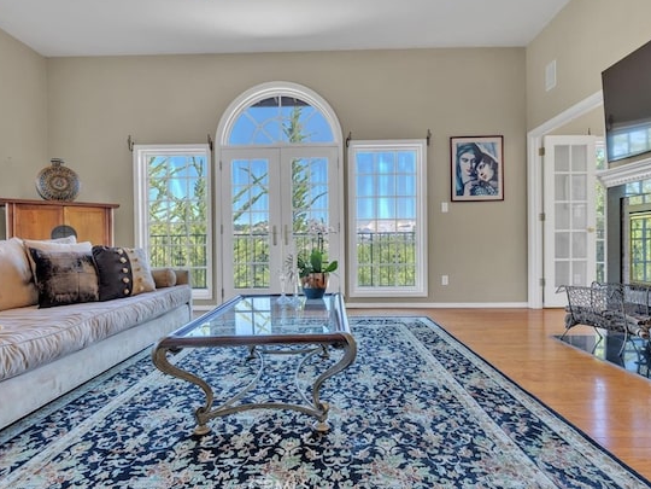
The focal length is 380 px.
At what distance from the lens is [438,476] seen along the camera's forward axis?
1.35 metres

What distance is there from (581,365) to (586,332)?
1.06 m

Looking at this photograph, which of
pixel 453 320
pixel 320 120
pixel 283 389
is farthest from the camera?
pixel 320 120

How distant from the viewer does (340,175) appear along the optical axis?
451 cm

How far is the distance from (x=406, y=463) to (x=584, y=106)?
11.7ft

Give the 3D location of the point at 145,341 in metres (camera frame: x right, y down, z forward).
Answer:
(-1.28, 0.69, 2.70)

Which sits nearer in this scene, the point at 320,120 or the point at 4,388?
the point at 4,388

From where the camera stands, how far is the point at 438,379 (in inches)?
88.1

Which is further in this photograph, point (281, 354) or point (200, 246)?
point (200, 246)

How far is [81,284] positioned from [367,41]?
3.78 metres

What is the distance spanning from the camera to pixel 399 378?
2260 mm

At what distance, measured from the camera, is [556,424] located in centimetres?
170

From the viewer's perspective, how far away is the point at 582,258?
437 centimetres

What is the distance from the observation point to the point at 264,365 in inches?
97.7

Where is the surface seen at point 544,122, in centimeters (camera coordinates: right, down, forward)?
(238, -132, 404)

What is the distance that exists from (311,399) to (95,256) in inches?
76.2

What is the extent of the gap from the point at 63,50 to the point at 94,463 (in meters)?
4.87

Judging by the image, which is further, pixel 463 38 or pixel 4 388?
pixel 463 38

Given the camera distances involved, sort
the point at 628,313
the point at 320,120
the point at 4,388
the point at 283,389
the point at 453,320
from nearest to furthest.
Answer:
the point at 4,388
the point at 283,389
the point at 628,313
the point at 453,320
the point at 320,120

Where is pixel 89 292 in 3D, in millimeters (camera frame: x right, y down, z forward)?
(-1602, 327, 2582)

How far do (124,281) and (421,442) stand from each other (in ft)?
7.53

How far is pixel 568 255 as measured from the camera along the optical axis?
4.39 m

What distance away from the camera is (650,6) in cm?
261
